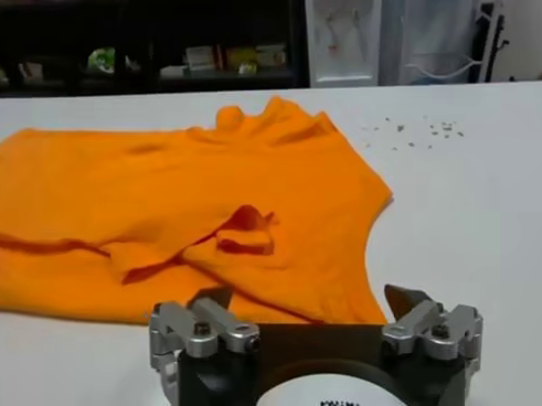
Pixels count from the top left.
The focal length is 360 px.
How far away from the viewer does the surface at (436, 53) sit?
a. 3.1 meters b. 1.8 meters
b
How far off is the surface at (452, 52) from whoever took this picture?
a. 1.8 meters b. 1.1 meters
a
The surface at (183, 47) closer than 4 meters to the lens?
a. Yes b. No
a
Compute the depth of the surface at (357, 175) in camera coordinates. I need it in metres. A rough figure will do.
0.4 meters
Camera-to-surface at (443, 29) range?
a. 1.7 meters b. 2.9 meters
a
Tell me how far it is between the surface at (183, 47) and the surface at (443, 29).
a. 1.3 meters b. 2.3 meters
a
